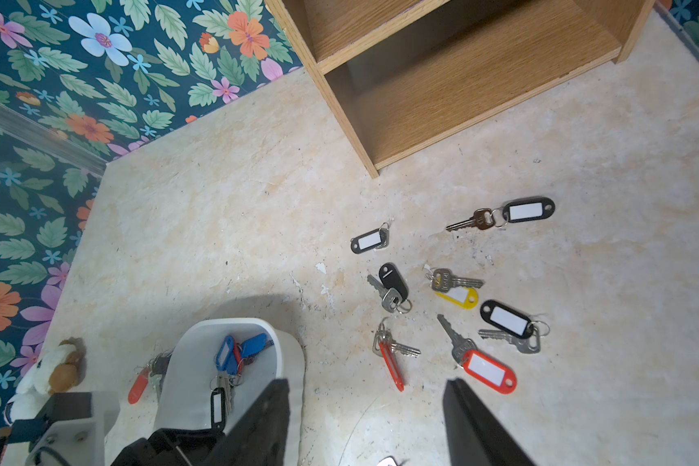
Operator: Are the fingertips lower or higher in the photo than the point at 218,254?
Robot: Lower
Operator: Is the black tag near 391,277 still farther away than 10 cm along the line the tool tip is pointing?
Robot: Yes
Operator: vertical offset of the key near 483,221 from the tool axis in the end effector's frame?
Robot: 3.4 cm down
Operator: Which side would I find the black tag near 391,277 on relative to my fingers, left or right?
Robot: Right
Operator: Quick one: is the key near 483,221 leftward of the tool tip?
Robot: No
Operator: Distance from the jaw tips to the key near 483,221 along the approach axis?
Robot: 22.3 cm
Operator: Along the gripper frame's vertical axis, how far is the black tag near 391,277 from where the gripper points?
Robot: 9.6 cm down
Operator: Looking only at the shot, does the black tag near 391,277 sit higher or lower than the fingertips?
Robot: Higher
